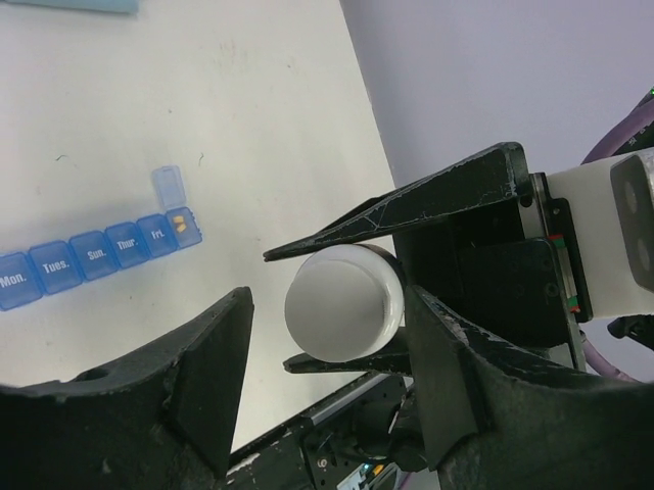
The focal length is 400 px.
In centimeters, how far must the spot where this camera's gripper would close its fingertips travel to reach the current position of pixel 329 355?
2.5

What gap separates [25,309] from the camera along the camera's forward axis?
11.97 inches

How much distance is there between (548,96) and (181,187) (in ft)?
1.741

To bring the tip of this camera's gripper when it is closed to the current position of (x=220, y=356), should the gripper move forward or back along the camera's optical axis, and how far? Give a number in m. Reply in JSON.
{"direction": "back", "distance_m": 0.048}

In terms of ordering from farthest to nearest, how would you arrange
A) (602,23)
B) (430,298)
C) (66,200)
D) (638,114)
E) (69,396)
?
(602,23), (66,200), (638,114), (430,298), (69,396)

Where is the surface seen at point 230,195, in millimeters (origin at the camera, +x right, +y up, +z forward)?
(-119, 56, 461)

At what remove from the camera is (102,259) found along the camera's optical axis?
33.0 cm

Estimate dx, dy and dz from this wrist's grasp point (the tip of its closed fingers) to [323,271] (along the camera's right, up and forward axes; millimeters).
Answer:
(-1, 9, 4)

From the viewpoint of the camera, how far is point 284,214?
0.511 metres

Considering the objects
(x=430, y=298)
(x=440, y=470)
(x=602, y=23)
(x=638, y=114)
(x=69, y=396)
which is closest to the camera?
(x=69, y=396)

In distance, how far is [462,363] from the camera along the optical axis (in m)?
0.081

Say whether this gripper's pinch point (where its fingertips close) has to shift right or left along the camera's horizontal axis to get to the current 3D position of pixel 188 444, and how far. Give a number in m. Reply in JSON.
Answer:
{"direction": "left", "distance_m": 0.027}

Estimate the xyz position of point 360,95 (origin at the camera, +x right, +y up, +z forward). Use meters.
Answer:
(0.048, 0.262, 0.701)

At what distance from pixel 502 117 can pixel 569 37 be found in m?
0.134

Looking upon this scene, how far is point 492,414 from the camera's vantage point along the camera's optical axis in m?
0.066

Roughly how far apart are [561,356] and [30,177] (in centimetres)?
39.4

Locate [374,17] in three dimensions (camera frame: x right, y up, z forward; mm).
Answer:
(79, 434, 758)

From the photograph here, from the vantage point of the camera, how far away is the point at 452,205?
0.527 feet

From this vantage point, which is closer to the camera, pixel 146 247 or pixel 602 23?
pixel 146 247

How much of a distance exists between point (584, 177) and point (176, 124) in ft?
1.327

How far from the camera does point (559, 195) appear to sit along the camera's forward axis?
0.511 ft

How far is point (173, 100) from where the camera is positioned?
438 mm

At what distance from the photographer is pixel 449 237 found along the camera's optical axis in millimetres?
186

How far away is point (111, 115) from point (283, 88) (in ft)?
0.825

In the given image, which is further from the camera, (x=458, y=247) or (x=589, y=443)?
(x=458, y=247)

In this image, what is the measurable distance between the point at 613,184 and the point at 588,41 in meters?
0.545
